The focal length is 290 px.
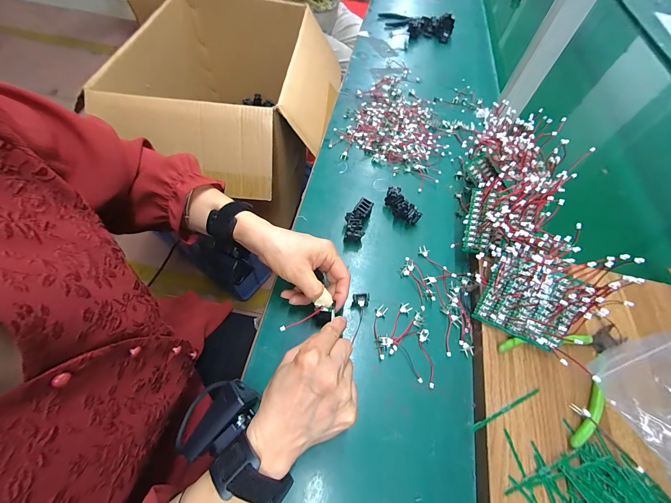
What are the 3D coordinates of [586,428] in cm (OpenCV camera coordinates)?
(24.2, 17.1, 27.5)

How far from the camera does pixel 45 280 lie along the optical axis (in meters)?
0.180

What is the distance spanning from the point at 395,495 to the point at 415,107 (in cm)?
60.3

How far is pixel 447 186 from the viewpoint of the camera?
0.482m

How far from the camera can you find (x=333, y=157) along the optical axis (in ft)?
1.658

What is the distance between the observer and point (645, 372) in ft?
1.018

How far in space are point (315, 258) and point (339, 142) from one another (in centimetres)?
29.5

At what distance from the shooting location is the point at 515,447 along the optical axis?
27.2cm

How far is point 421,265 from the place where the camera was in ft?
1.301

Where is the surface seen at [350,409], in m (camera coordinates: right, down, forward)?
(0.013, 0.136, 0.246)

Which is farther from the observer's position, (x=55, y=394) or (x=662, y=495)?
(x=662, y=495)

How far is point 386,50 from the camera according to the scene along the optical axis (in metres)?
0.707

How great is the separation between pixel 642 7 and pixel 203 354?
1.689 m

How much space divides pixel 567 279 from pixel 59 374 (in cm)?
42.7

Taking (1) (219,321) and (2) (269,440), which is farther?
(1) (219,321)

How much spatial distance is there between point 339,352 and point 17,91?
1.165 feet

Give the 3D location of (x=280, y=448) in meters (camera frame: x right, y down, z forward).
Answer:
(-0.046, 0.163, 0.237)

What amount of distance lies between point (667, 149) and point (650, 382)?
0.707 m

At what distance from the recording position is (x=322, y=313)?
0.330m

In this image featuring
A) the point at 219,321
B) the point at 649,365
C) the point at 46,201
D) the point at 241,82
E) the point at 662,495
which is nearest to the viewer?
the point at 46,201

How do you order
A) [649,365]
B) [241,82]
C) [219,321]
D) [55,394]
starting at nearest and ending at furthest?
[55,394], [649,365], [219,321], [241,82]

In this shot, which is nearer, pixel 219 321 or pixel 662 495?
pixel 662 495

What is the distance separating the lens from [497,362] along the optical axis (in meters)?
0.311
